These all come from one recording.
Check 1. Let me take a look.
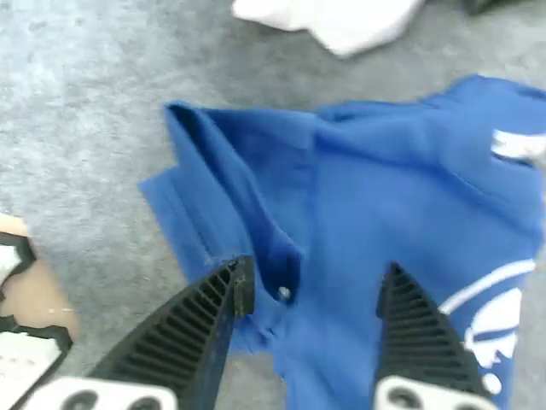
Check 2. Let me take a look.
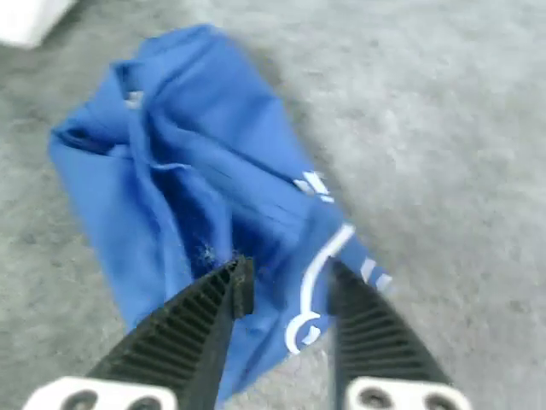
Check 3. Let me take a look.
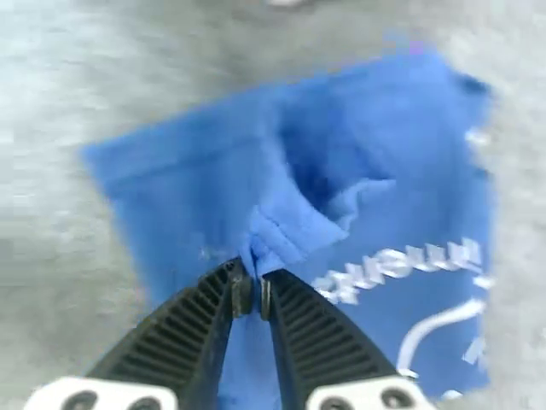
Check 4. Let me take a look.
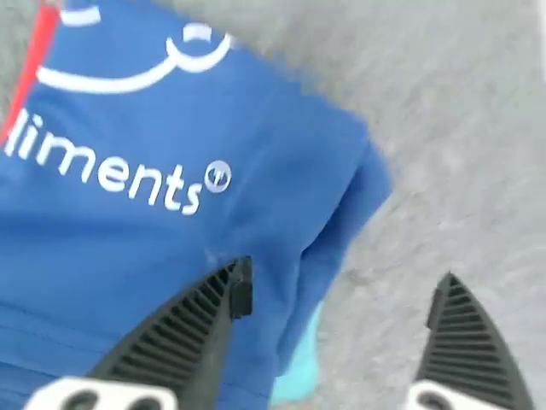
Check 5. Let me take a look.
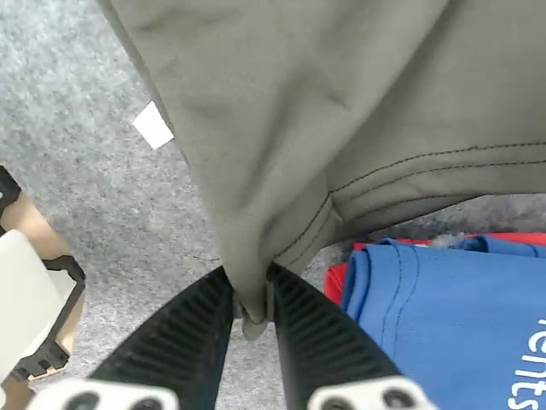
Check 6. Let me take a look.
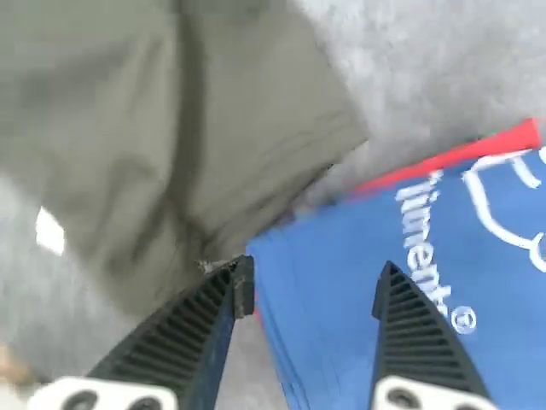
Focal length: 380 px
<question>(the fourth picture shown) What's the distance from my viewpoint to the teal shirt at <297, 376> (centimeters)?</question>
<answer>20.7</answer>
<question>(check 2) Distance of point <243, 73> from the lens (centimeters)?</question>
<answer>19.4</answer>
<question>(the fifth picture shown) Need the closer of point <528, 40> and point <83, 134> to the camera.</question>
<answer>point <528, 40></answer>
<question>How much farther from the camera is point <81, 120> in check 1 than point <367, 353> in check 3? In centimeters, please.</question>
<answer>10.3</answer>
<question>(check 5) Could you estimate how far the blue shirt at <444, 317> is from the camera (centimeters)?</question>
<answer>14.9</answer>
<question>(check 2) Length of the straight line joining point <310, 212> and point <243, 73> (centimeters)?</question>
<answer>7.8</answer>
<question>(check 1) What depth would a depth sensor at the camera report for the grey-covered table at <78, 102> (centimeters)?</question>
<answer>19.0</answer>
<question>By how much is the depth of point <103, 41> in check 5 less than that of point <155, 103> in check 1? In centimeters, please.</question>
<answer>4.0</answer>
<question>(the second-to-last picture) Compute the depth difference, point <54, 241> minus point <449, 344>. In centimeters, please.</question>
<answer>3.7</answer>
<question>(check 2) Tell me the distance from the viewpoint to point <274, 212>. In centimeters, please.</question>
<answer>20.0</answer>
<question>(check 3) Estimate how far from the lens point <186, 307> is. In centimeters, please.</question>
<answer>10.5</answer>
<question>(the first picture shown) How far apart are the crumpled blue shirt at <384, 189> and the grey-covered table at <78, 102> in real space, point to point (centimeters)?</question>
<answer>15.9</answer>
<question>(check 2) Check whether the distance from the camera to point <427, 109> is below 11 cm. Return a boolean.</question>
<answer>false</answer>
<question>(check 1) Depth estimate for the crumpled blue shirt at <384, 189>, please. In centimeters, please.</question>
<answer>19.7</answer>
